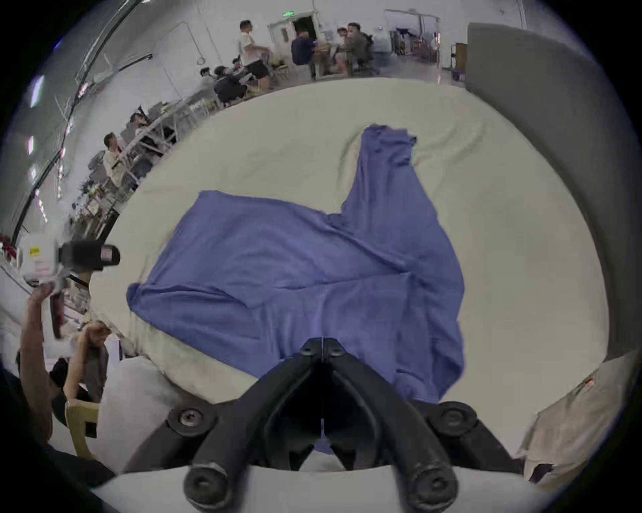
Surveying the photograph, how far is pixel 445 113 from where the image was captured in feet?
1.404

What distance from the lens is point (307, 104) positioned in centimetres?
60.9

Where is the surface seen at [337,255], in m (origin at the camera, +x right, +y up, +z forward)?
(0.022, 0.002, 0.254)

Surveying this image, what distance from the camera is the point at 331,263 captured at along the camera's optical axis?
25.0 centimetres

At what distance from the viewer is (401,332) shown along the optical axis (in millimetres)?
193

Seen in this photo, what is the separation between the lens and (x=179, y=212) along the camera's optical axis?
411 mm

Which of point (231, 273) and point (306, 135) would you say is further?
point (306, 135)

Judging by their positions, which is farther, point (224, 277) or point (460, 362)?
point (224, 277)

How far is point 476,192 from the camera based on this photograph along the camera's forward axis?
10.28 inches

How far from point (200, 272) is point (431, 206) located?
40.1cm

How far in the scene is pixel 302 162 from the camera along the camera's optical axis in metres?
0.381

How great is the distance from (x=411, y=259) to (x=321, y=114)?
569 millimetres

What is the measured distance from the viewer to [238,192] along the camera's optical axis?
37.9cm

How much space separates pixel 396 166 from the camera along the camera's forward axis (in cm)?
31.8

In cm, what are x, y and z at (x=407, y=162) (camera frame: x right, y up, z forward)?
(17.1, 18.7, 32.2)

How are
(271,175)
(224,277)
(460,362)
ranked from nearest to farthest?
1. (460,362)
2. (224,277)
3. (271,175)

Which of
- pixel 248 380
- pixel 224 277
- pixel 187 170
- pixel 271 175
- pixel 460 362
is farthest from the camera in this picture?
pixel 187 170

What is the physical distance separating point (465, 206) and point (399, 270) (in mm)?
177

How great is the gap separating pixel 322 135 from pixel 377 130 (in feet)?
0.471

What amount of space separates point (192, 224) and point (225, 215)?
0.336 feet

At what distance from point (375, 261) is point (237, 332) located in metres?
0.208

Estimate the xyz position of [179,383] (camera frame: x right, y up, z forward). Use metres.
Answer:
(-0.231, -0.207, 0.207)
